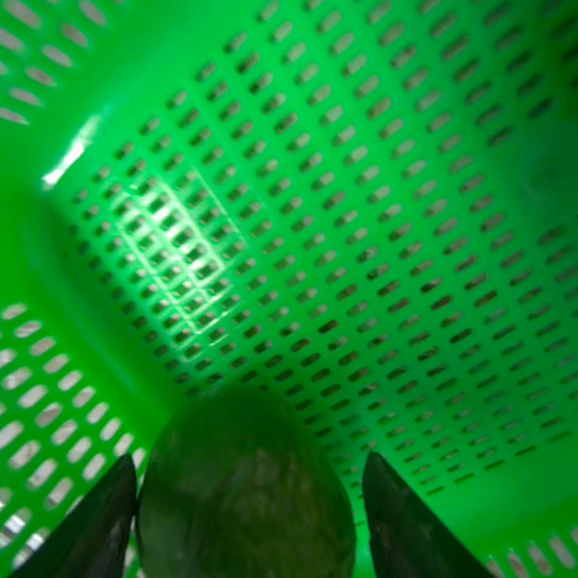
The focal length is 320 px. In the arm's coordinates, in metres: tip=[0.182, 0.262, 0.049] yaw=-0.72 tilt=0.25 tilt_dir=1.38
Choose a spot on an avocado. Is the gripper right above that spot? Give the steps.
Avocado: pixel (244, 505)
Going straight down, the gripper lands at: (252, 471)
Error right in the image ≈ 0.000 m
Error up in the image ≈ 0.005 m, after correcting for the viewing angle (in raw pixels, the point is below the landing spot)
Image right, in the arm's axes = (cos(yaw), sin(yaw)) = (cos(-0.72), sin(-0.72)) = (0.752, -0.659)
Image up, in the arm's axes = (-sin(yaw), cos(yaw)) = (0.659, 0.752)
Move = error right * image right + error up * image up = 0.000 * (0.752, -0.659) + 0.005 * (0.659, 0.752) = (0.003, 0.004) m
New position = tip + move = (0.182, 0.262) + (0.003, 0.004) = (0.185, 0.266) m
Distance to move = sqrt(0.003^2 + 0.004^2) = 0.005 m
Lined up (within 0.02 m)? 0.005 < 0.02, so yes
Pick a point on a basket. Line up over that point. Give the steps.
Basket: pixel (396, 250)
Going straight down, the gripper lands at: (252, 471)
Error right in the image ≈ 0.046 m
Error up in the image ≈ 0.056 m
Image right, in the arm's axes = (cos(yaw), sin(yaw)) = (cos(-0.72), sin(-0.72)) = (0.752, -0.659)
Image up, in the arm's axes = (-sin(yaw), cos(yaw)) = (0.659, 0.752)
Move = error right * image right + error up * image up = 0.046 * (0.752, -0.659) + 0.056 * (0.659, 0.752) = (0.071, 0.012) m
New position = tip + move = (0.182, 0.262) + (0.071, 0.012) = (0.253, 0.274) m
Distance to move = sqrt(0.071^2 + 0.012^2) = 0.072 m
Lined up to begin with (within 0.02 m)? 0.072 >= 0.02, so no
